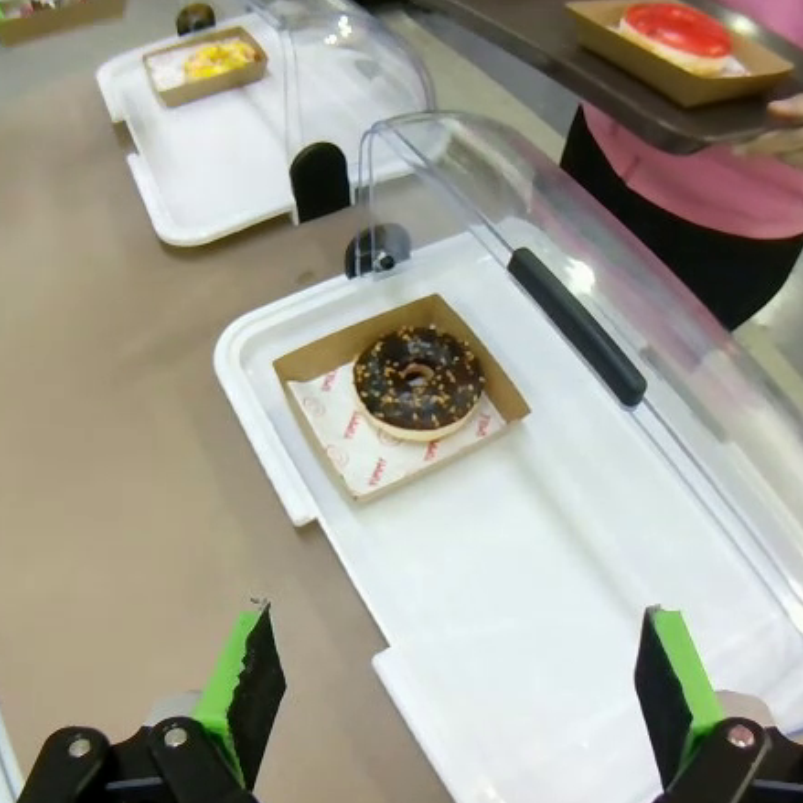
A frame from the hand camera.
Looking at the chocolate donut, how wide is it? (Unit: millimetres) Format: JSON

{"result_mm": 90}

